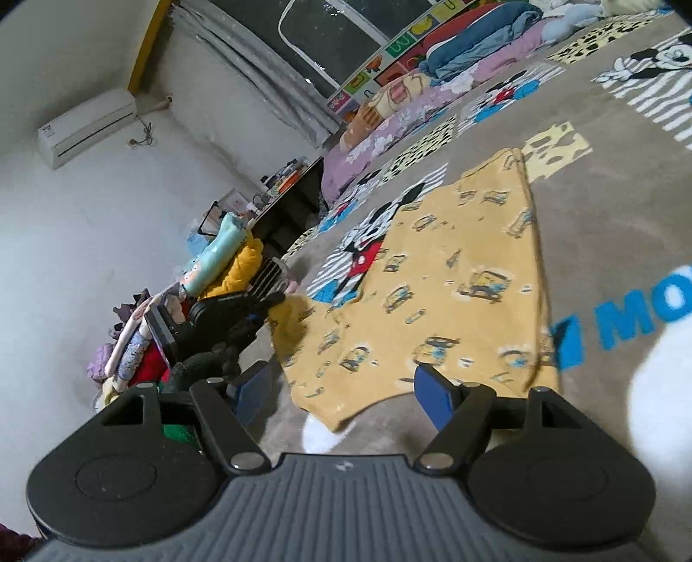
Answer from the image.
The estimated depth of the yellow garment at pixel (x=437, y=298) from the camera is 10.4 inches.
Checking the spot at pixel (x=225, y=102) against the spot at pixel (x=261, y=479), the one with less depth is the spot at pixel (x=261, y=479).
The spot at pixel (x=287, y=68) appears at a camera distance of 63.3 inches.
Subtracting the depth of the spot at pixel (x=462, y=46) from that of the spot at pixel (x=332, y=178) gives 27.8 inches.
